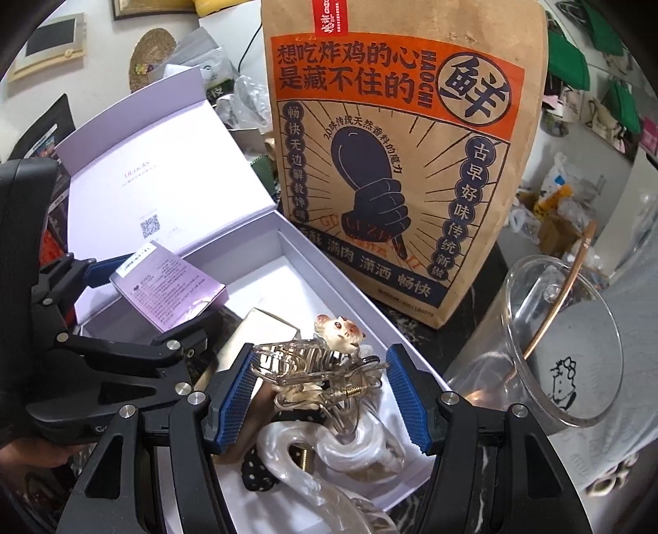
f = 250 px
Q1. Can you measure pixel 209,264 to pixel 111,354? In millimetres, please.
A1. 136 mm

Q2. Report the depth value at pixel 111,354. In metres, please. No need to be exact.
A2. 0.08 m

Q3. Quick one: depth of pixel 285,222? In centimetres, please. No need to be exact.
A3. 20 cm

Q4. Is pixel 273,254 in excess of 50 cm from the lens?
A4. no

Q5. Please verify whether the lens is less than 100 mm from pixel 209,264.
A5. no

